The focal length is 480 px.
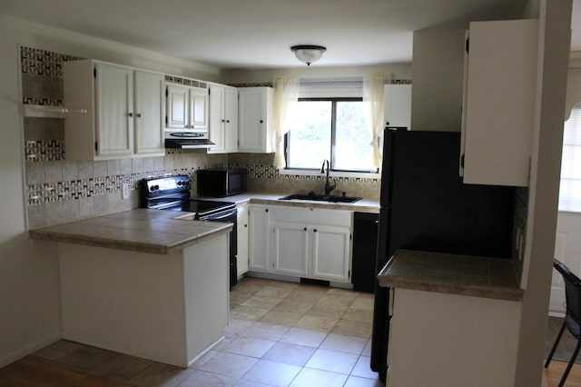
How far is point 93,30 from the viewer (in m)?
3.53

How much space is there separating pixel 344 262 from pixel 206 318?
1.81 m

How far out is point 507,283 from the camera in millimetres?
2289

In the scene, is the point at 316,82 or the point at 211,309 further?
the point at 316,82

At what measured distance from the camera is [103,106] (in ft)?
11.5

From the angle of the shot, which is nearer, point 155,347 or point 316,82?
point 155,347

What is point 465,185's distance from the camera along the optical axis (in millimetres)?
2863

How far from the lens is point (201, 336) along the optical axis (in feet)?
11.2

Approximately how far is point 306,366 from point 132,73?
8.45 ft

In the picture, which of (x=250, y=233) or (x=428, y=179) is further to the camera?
(x=250, y=233)

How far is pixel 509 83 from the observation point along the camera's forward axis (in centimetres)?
214

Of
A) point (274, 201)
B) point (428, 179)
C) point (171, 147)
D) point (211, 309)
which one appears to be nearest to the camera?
point (428, 179)

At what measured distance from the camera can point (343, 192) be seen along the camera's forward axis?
533cm

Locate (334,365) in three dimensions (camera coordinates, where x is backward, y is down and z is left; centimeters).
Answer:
(-331, 119, -30)

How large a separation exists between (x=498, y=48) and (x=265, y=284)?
3545mm

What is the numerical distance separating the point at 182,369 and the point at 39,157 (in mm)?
1781

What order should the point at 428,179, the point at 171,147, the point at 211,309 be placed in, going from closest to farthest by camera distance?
the point at 428,179 < the point at 211,309 < the point at 171,147

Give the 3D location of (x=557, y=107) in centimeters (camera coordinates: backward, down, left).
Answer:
(-205, -37, -114)

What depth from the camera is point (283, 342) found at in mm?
3652

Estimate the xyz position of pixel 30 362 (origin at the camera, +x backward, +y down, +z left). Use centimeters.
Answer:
(-329, 116, 179)

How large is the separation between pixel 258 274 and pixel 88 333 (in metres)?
2.10

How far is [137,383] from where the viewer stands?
3033 mm

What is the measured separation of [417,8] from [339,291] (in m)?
2.92
